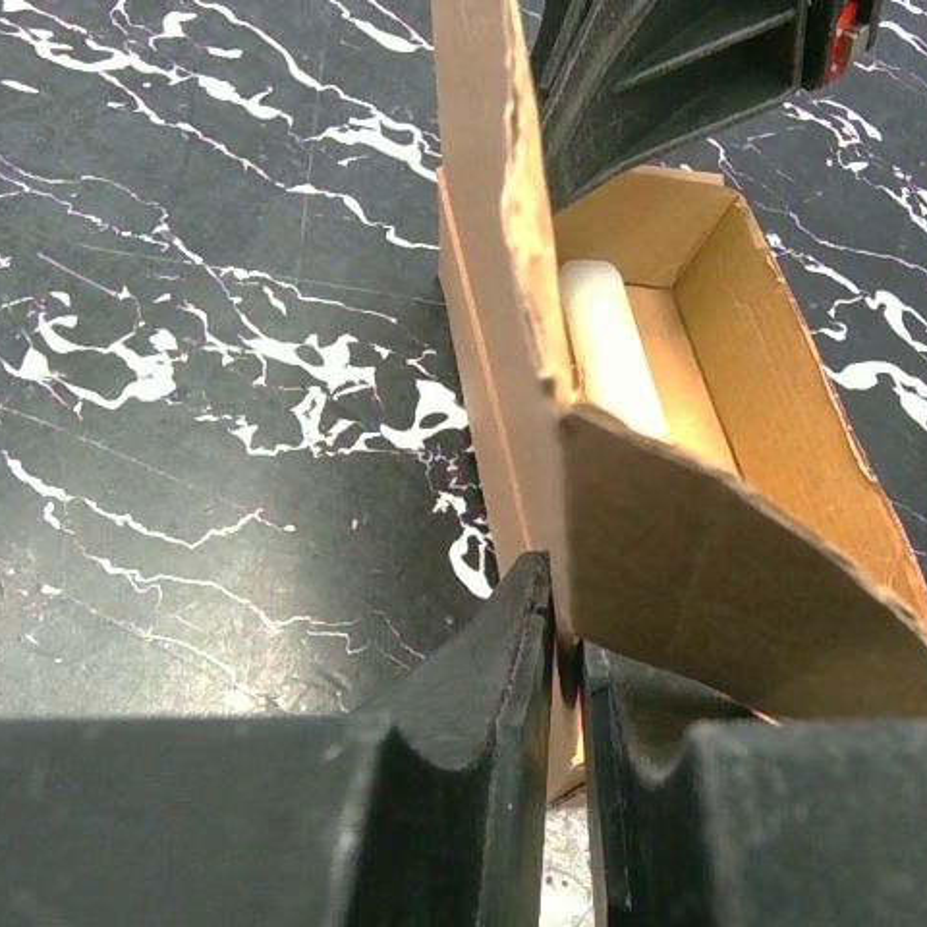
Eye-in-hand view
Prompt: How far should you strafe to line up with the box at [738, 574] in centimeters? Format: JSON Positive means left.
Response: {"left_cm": -1.7}

